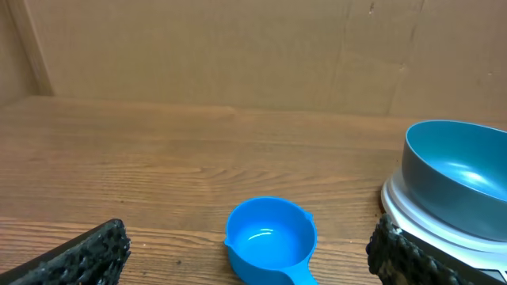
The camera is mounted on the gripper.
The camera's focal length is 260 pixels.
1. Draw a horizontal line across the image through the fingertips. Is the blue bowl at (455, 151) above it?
yes
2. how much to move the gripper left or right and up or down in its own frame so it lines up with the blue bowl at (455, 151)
277 millimetres right, 93 millimetres down
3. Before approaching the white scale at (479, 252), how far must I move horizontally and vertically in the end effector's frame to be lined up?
233 millimetres right, 144 millimetres down
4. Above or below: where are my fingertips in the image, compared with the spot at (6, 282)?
above
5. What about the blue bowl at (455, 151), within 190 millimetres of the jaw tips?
no
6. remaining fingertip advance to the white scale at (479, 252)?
about 116 millimetres
